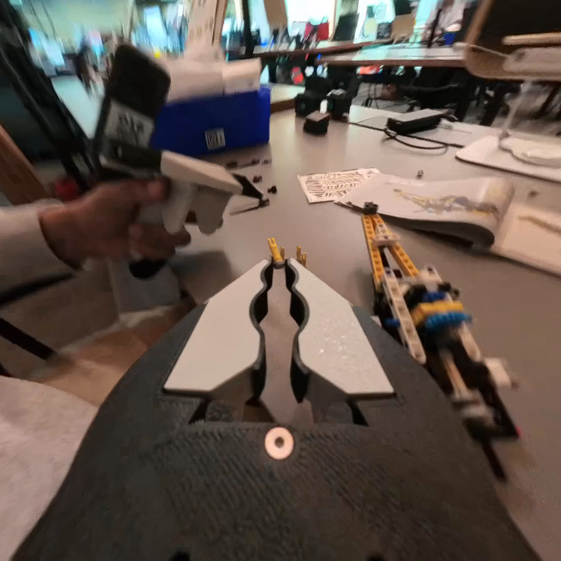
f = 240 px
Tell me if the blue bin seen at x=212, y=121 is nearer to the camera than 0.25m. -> No
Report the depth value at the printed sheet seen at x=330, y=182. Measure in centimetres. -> The camera is 39.8cm from the printed sheet seen at x=330, y=182.
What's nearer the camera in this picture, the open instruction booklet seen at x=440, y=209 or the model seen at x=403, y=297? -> The model is nearer the lens.
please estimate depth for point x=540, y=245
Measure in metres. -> The camera is 0.252m from point x=540, y=245.
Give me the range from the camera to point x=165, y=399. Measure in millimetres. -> I'd estimate 62mm.
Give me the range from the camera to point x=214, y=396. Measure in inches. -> Estimated at 2.5in.
